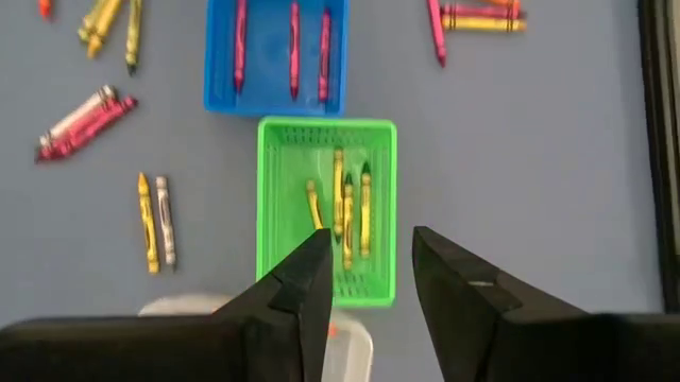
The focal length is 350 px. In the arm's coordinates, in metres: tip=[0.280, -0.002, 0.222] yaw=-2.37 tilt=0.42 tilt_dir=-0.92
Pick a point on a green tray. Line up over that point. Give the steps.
Green tray: at (326, 207)
Spot straight below the gripper: (335, 222)
Gap right in the image ≈ -0.009 m
Gap up in the image ≈ 0.014 m
Image right, in the arm's axes = (cos(yaw), sin(yaw)) = (cos(-2.37), sin(-2.37)) = (-0.717, -0.697)
Image up, in the arm's axes = (-sin(yaw), cos(yaw)) = (0.697, -0.717)
Move = gap right × image right + gap up × image up = -0.009 × (-0.717, -0.697) + 0.014 × (0.697, -0.717) = (0.016, -0.004) m
Goal = tip + move = (0.280, -0.002) + (0.016, -0.004) = (0.296, -0.006) m
Distance to move = √(0.016² + (-0.004)²) = 0.016 m
Lined up before moving (within 0.02 m)? 0.016 < 0.02, so yes
